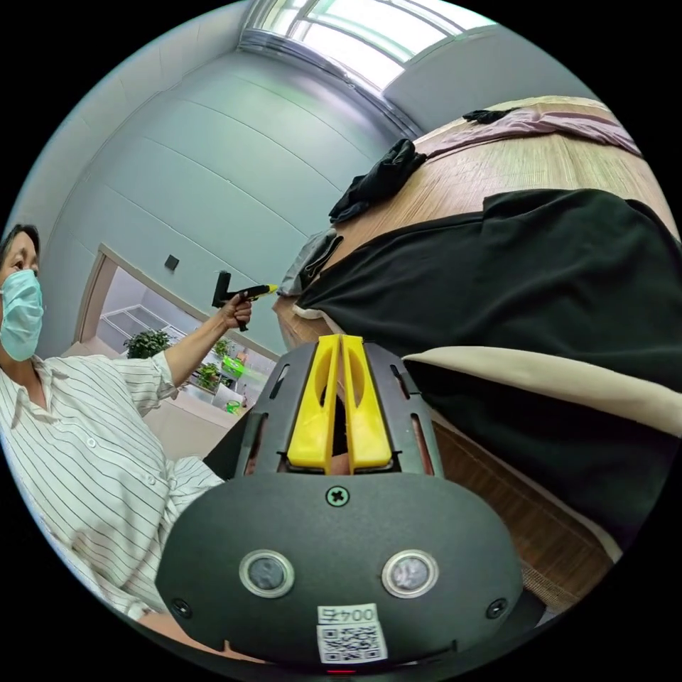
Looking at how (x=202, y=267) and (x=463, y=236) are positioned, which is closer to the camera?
(x=463, y=236)

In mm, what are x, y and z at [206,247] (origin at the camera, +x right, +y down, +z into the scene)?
(-1229, -890, 1428)

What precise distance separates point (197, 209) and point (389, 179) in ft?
5.75

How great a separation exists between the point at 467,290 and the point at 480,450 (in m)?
0.18

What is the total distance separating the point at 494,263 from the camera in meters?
0.20

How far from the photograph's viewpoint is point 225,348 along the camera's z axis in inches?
185.58

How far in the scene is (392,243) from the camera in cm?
40.0

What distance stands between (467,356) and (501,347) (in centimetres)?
3.8

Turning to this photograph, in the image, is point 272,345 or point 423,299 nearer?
point 423,299

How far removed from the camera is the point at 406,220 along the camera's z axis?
45.2 centimetres

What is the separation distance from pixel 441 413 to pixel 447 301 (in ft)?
0.47

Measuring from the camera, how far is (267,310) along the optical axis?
69.96 inches

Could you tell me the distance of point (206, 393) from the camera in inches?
110.11

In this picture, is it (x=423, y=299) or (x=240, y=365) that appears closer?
(x=423, y=299)

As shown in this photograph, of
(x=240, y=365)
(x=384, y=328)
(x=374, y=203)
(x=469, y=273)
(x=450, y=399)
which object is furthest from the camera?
(x=240, y=365)

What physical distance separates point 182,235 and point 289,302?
1507 millimetres

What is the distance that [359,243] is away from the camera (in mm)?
614

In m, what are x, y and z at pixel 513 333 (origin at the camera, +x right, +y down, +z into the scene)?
(0.170, -0.012, 0.151)

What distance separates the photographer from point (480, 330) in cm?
18.3

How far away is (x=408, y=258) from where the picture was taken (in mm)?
345

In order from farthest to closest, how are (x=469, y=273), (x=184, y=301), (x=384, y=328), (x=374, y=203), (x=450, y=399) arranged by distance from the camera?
1. (x=184, y=301)
2. (x=374, y=203)
3. (x=384, y=328)
4. (x=469, y=273)
5. (x=450, y=399)

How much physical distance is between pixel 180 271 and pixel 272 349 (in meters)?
1.19

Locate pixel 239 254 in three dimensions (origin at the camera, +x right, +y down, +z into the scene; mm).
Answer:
(-943, -837, 1578)
